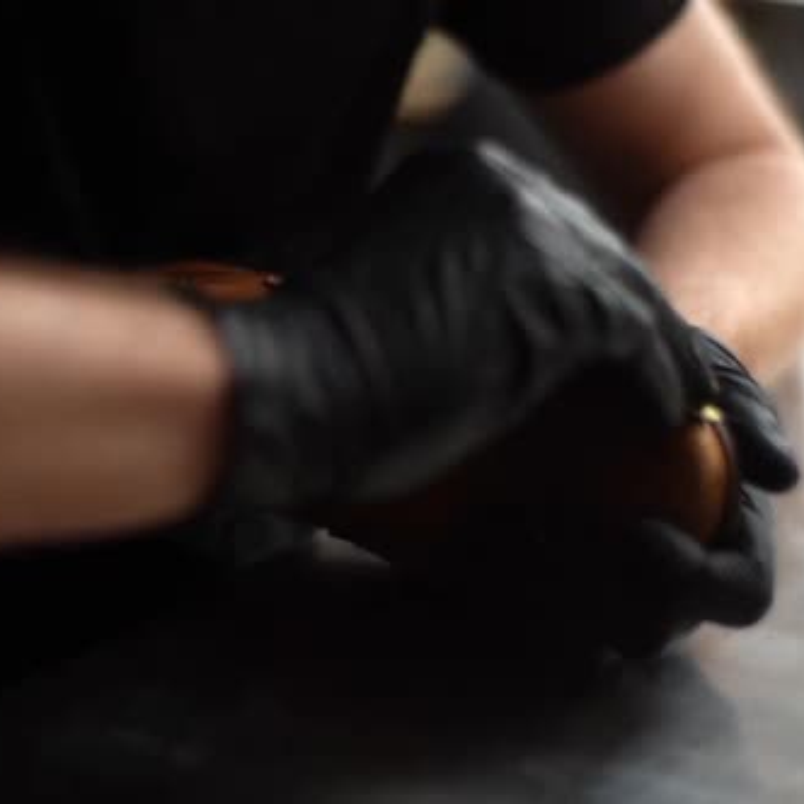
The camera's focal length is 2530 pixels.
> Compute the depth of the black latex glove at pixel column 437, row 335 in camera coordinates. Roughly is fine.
93cm
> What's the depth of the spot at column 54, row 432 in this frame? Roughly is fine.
93cm
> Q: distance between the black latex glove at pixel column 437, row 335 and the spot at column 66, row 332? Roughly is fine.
14cm
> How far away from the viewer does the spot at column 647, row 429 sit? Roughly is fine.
101cm
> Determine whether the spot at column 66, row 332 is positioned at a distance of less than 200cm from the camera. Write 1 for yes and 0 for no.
1
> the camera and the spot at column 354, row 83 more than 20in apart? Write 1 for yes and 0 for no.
1
